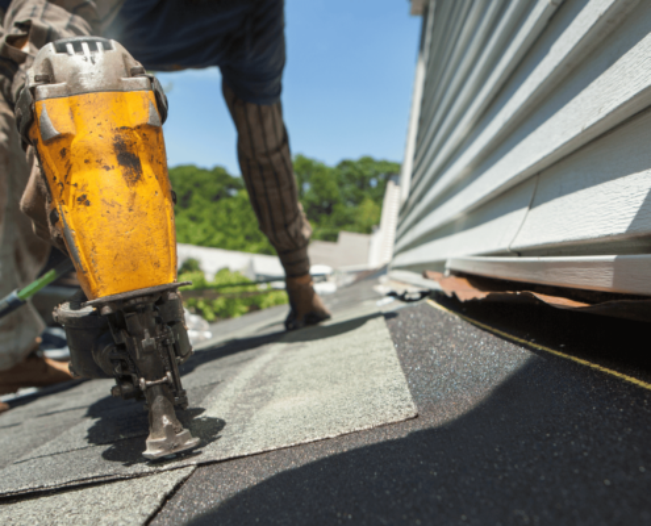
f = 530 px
A string stretched from pixel (x=581, y=274) to the yellow nail gun near (x=111, y=222) would measure 358 mm.
The yellow nail gun lies at roughly 390 mm from the camera.
Between pixel (x=581, y=274) and pixel (x=49, y=0), the one lying at greater depth is pixel (x=49, y=0).
In camera coordinates, pixel (x=96, y=267) has a depth of 391 mm.
From the viewpoint of this photo, pixel (x=40, y=105) is 393 mm away.
